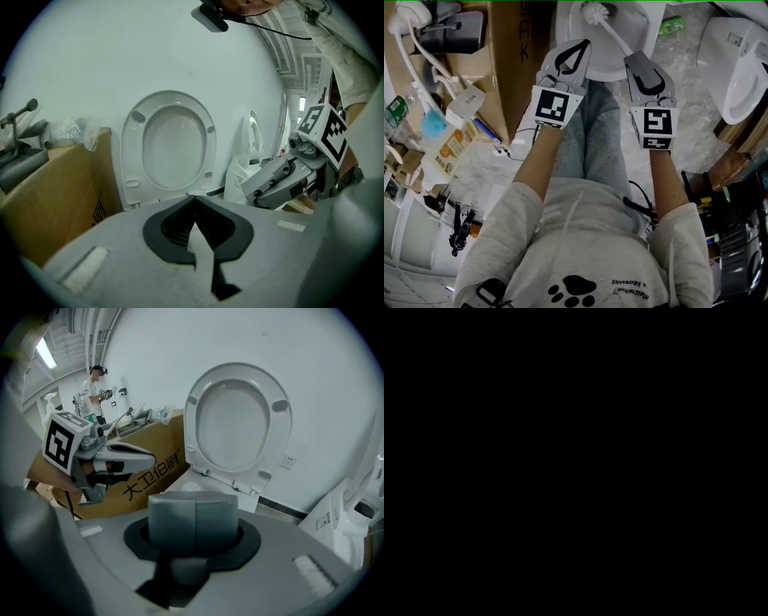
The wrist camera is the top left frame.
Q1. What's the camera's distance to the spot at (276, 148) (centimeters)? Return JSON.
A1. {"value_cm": 213.4}

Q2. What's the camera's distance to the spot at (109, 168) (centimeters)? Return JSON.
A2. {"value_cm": 37.0}

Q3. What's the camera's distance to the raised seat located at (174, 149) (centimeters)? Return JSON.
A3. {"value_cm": 31.4}

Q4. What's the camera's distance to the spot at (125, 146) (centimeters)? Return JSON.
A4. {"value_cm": 21.7}

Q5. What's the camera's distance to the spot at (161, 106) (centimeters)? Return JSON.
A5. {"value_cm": 24.9}

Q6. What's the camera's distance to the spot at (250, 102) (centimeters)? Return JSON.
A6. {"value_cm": 84.5}

